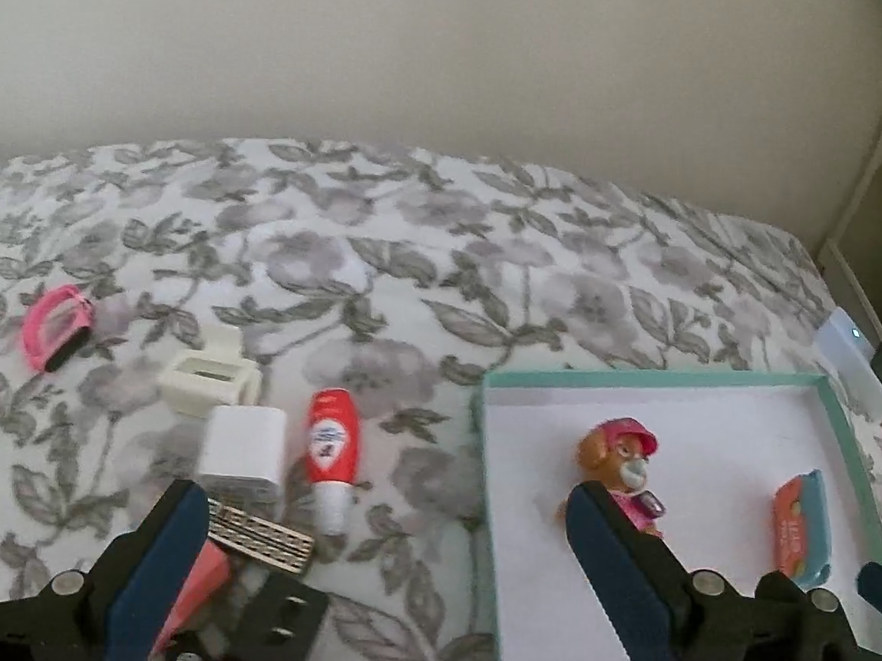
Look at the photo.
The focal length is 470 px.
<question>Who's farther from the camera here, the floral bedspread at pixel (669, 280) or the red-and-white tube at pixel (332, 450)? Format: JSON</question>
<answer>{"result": "floral bedspread"}</answer>
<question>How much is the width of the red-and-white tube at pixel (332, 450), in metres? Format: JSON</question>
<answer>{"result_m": 0.024}</answer>
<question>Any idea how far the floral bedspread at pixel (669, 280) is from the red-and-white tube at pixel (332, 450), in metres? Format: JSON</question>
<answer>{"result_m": 0.305}</answer>
